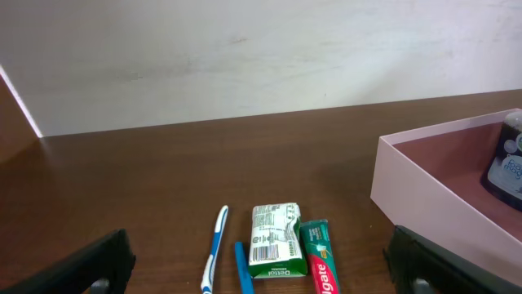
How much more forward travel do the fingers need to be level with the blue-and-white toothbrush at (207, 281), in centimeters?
Approx. 10.2 centimeters
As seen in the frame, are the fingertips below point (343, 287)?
No
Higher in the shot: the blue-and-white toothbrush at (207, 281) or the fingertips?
The fingertips
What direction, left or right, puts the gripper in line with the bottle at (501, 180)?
Right
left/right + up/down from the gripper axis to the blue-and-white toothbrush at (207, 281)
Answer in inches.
Left by 2.1 inches; down by 6.2 inches
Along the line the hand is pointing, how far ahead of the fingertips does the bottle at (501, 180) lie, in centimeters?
Approx. 19.4 centimeters
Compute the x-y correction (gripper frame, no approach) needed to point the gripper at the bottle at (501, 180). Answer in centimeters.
Right by 28.6 centimeters; down by 10.0 centimeters
